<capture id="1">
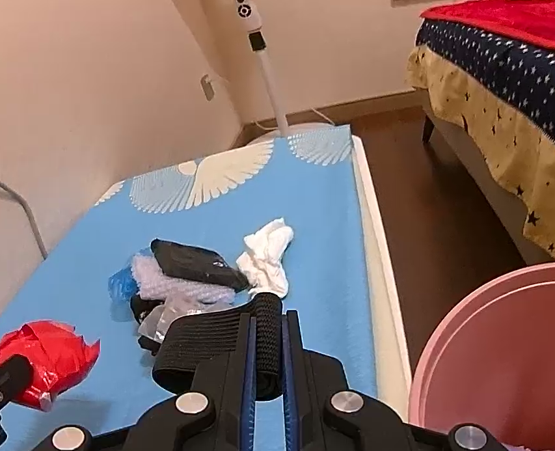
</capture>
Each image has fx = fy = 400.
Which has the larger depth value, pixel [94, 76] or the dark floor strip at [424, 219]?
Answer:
dark floor strip at [424, 219]
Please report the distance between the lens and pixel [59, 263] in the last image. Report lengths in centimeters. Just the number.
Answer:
51.0
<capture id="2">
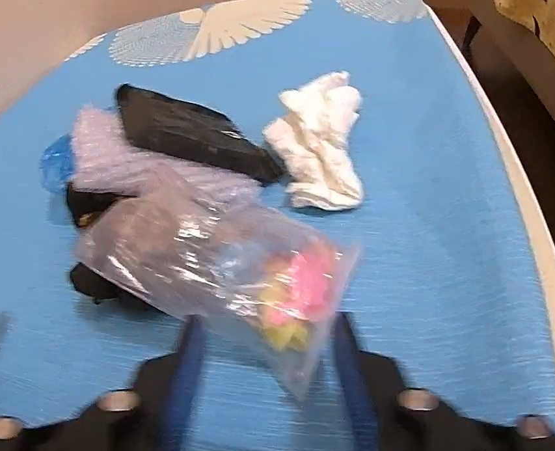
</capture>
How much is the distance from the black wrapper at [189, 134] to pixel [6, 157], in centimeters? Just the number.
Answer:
22.8
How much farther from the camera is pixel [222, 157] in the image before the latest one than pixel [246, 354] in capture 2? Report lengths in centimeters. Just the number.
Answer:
52.0
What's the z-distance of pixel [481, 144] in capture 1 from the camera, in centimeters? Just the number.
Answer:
66.8
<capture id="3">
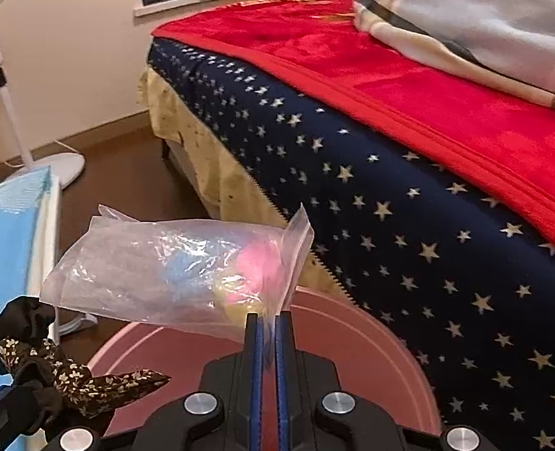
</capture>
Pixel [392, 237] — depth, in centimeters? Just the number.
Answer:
22.4
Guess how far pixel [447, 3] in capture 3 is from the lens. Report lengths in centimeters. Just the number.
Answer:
27.7
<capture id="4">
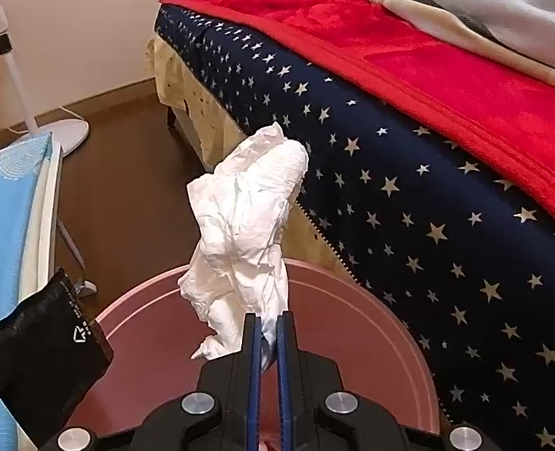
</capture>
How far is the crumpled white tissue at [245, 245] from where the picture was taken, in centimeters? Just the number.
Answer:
13.2
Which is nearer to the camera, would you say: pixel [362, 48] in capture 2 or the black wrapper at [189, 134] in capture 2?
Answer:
black wrapper at [189, 134] in capture 2
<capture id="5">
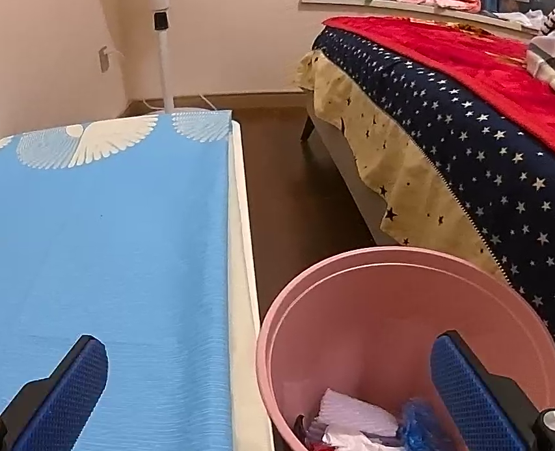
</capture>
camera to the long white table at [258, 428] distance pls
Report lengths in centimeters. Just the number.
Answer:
22.4
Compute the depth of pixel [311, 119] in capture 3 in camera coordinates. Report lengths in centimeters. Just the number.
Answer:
29.5
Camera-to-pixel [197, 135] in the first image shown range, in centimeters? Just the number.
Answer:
122.2
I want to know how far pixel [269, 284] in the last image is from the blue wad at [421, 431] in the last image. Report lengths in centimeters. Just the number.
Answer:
52.2
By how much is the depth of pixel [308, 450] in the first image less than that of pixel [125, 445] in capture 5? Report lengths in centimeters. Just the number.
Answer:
14.1
